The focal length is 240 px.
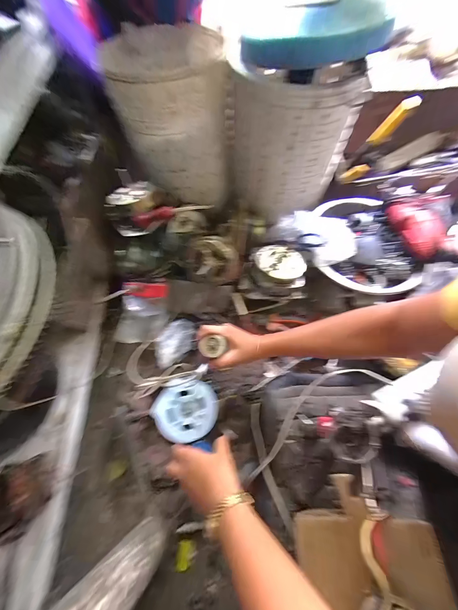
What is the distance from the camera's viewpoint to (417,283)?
57.2 cm

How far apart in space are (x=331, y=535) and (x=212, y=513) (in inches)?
6.44

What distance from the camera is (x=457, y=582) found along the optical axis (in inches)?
16.69

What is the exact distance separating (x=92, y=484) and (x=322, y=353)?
1.717 ft

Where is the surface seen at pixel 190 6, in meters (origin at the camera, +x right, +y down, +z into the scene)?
(-0.084, -0.648, 0.520)

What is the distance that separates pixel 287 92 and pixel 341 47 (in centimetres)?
10.9

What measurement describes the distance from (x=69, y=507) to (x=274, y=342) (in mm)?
503

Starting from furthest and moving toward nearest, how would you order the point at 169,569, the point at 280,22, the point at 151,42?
the point at 151,42
the point at 280,22
the point at 169,569

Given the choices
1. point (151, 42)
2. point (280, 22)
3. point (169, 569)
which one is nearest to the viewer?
point (169, 569)

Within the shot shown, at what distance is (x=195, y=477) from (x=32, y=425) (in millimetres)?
341

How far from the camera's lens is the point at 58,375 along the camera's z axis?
495 mm

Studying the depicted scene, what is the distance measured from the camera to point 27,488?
355 mm

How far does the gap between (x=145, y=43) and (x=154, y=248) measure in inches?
17.67

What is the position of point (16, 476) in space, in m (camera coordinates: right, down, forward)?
(-0.314, 0.254, 0.354)

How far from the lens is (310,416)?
0.51 m

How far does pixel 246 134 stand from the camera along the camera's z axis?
1.789 feet

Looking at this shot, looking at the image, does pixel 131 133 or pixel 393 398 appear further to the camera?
pixel 131 133

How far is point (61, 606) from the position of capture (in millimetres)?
200

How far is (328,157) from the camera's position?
58.0 cm

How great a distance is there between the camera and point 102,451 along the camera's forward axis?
511 mm

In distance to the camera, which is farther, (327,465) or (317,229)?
(317,229)

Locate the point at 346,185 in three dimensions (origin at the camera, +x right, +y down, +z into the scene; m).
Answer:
(0.324, -0.330, 0.663)

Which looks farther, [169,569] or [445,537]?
[445,537]
